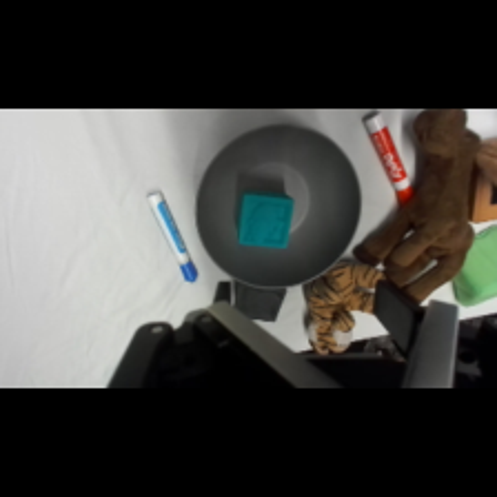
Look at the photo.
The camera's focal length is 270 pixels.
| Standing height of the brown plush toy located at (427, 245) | 6.2 cm |
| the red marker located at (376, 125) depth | 29.7 cm |
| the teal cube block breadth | 5.4 cm |
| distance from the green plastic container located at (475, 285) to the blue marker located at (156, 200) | 42.2 cm |
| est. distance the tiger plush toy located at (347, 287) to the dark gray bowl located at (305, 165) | 16.4 cm |
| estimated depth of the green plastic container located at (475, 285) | 35.3 cm |
